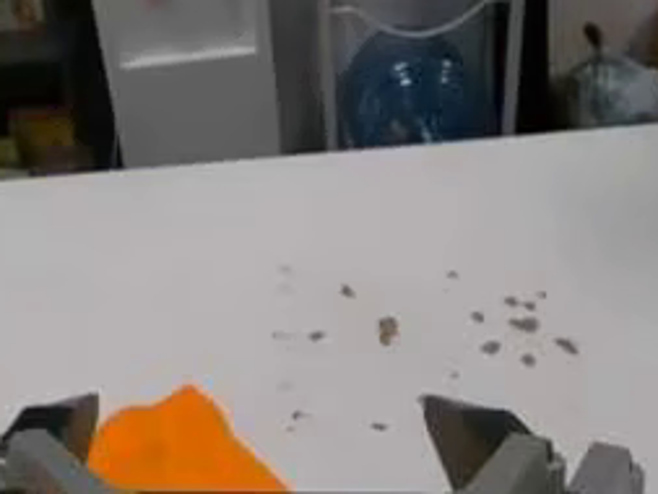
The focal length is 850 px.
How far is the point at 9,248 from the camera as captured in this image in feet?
1.375

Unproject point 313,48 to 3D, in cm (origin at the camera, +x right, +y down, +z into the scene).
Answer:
(-4.0, -43.9, 187.3)

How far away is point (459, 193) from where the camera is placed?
440 mm

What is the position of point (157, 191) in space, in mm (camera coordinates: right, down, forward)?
(-95, -31, 457)

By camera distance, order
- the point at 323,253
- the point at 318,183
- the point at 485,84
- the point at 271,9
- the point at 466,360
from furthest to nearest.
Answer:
1. the point at 271,9
2. the point at 485,84
3. the point at 318,183
4. the point at 323,253
5. the point at 466,360

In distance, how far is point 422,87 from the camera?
1611mm

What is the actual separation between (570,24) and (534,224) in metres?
1.620

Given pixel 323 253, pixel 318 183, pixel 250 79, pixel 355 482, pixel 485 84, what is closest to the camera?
pixel 355 482

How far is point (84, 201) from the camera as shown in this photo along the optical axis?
1.487ft

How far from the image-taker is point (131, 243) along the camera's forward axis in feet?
1.374

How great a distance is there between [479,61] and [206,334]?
1.397 meters

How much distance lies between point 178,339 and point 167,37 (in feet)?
3.915

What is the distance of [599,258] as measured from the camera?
393mm

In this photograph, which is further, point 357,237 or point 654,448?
point 357,237

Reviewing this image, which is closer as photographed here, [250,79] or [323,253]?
[323,253]

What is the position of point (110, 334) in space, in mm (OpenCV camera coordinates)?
(-96, 38, 364)

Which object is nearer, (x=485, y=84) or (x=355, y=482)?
(x=355, y=482)

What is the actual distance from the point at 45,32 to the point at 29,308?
4.504 feet

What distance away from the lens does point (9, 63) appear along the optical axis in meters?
1.508

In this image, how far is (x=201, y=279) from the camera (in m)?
0.393

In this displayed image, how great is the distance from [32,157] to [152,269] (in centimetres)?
152.5

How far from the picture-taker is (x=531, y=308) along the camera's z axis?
367mm

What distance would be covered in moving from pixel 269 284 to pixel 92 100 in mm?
1529
